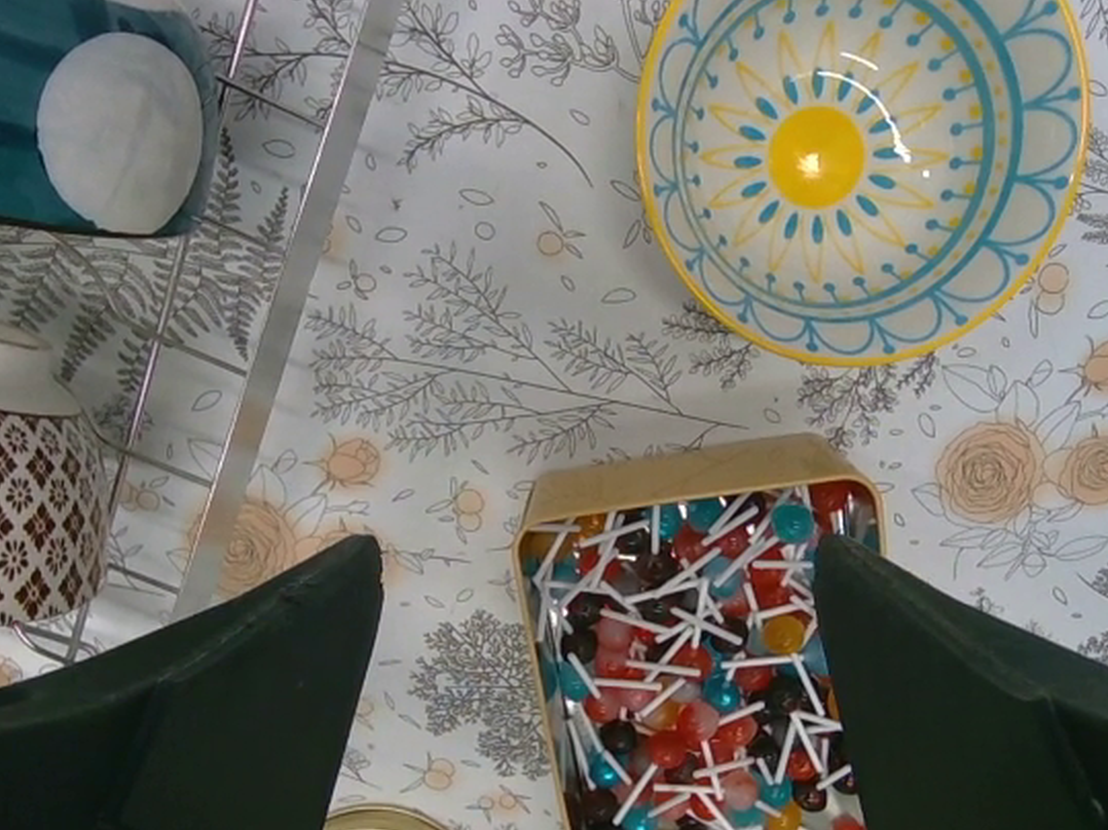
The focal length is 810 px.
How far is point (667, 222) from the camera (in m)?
0.222
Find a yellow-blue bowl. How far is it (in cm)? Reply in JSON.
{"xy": [862, 142], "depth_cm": 25.6}
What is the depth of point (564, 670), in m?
0.300
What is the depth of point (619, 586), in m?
0.288
